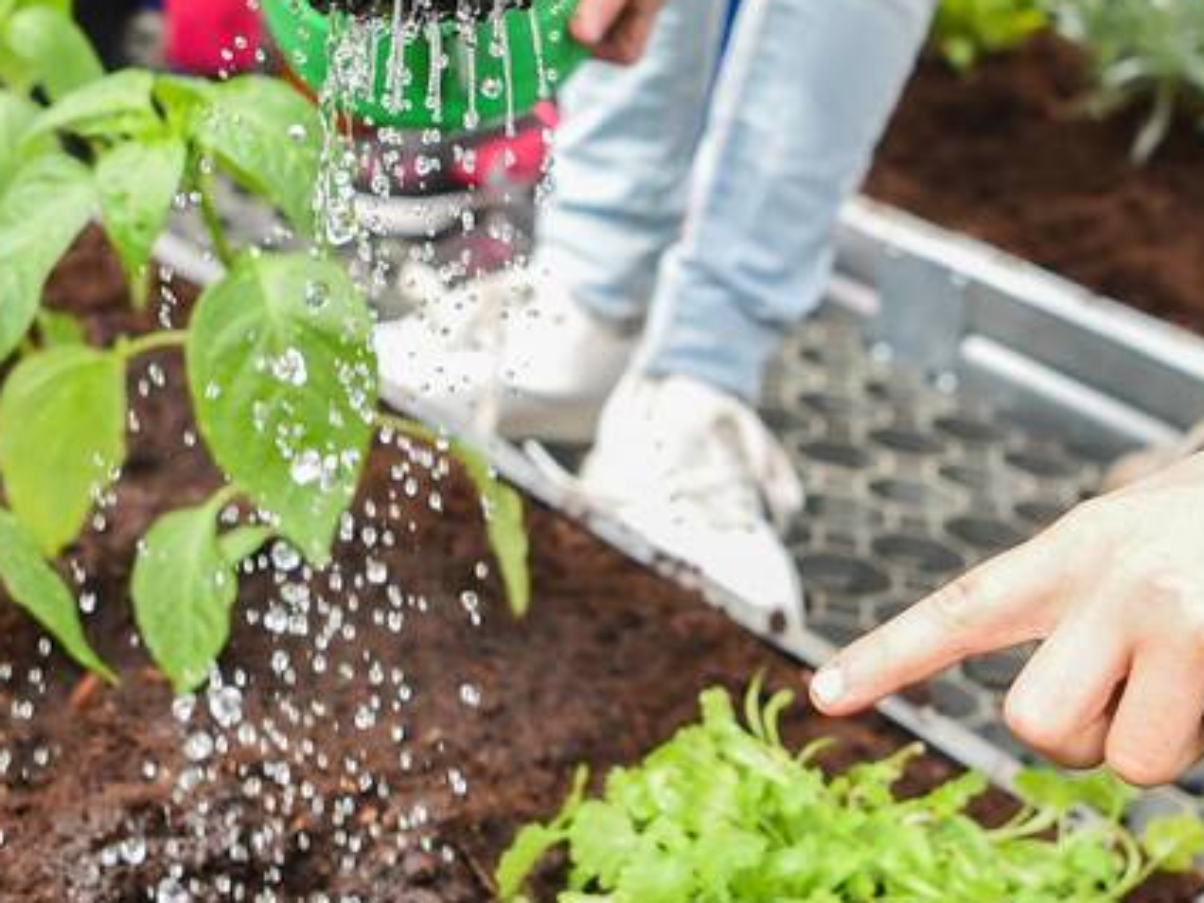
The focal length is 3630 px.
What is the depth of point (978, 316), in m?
2.559
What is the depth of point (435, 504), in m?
2.011
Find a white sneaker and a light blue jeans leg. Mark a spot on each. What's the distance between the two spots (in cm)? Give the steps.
White sneaker: pixel (699, 486), depth: about 220.5 cm
Light blue jeans leg: pixel (847, 4), depth: about 211.9 cm
Gap in the image plane: about 29.2 cm
Depth gap = 220.5 - 211.9 = 8.6 cm
Distance = sqrt(gap in the image plane^2 + depth gap^2) = sqrt(29.2^2 + 8.6^2) = 30.4 cm
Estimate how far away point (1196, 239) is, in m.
2.692
